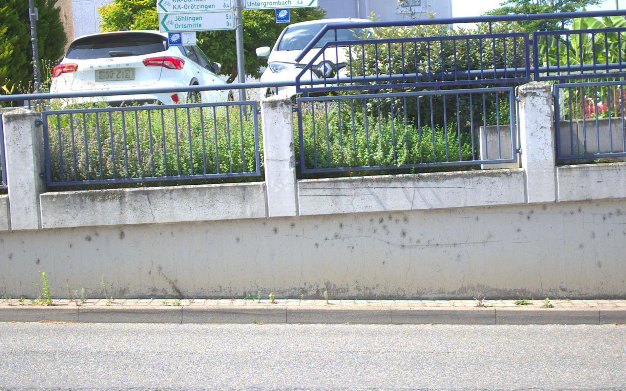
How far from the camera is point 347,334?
10231 millimetres

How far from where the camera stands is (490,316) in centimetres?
1074

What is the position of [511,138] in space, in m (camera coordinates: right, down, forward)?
(2.01, -0.57, 11.36)

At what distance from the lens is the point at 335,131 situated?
11.6m

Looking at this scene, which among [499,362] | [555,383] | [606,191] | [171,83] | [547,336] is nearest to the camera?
[555,383]

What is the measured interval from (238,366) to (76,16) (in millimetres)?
24775

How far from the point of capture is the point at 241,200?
11058 mm

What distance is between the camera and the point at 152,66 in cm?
1371

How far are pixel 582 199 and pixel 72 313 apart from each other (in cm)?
509

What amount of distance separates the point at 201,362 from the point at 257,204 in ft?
8.43

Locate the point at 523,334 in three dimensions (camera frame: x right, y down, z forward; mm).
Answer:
(1932, 1269, 10316)

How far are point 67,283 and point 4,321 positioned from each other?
2.48 ft

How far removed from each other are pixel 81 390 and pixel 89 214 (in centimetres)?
371

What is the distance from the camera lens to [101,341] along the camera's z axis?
9.73 m

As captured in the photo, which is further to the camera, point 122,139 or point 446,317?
point 122,139

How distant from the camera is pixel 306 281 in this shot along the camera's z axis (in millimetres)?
11233

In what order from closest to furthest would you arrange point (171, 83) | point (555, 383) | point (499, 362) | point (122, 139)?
point (555, 383)
point (499, 362)
point (122, 139)
point (171, 83)

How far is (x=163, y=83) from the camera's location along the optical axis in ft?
45.0

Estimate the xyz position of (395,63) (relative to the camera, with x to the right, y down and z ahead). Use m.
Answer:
(0.87, -1.37, 11.81)

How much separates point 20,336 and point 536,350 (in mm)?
4504

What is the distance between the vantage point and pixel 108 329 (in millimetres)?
10545

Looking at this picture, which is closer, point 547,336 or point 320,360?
point 320,360

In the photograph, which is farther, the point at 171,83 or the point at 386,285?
the point at 171,83
